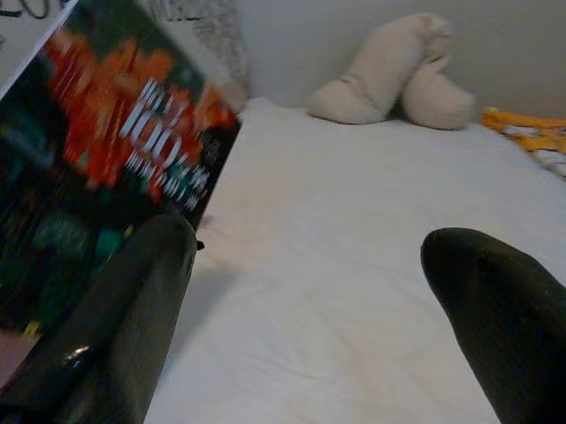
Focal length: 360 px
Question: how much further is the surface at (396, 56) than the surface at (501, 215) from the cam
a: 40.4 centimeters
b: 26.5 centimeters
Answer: a: 40.4 centimeters

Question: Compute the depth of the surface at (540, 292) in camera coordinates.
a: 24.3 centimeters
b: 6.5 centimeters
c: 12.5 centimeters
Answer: b: 6.5 centimeters

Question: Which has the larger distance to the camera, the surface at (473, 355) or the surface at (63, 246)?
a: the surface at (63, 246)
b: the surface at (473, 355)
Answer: a: the surface at (63, 246)

